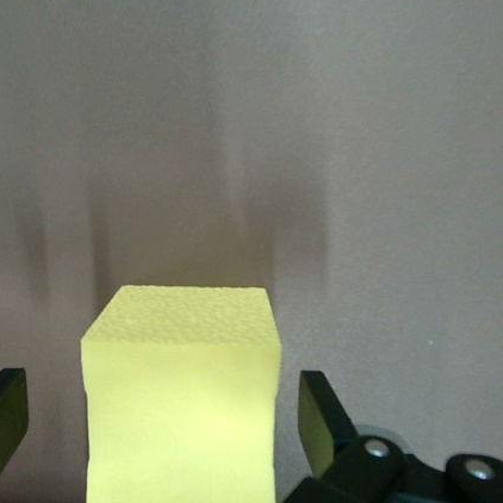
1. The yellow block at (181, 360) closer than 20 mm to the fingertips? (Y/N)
N
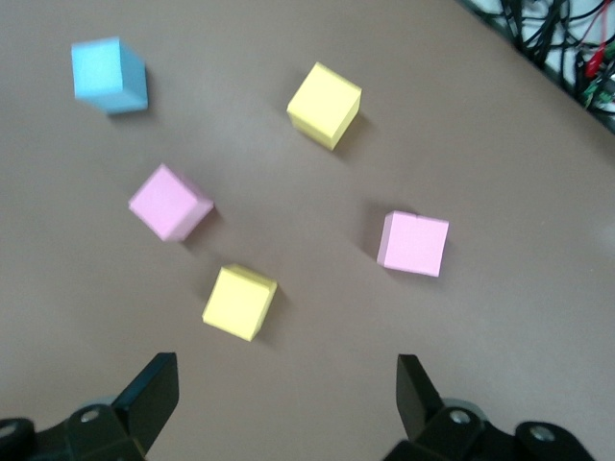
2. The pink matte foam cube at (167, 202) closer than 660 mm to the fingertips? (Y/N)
Y
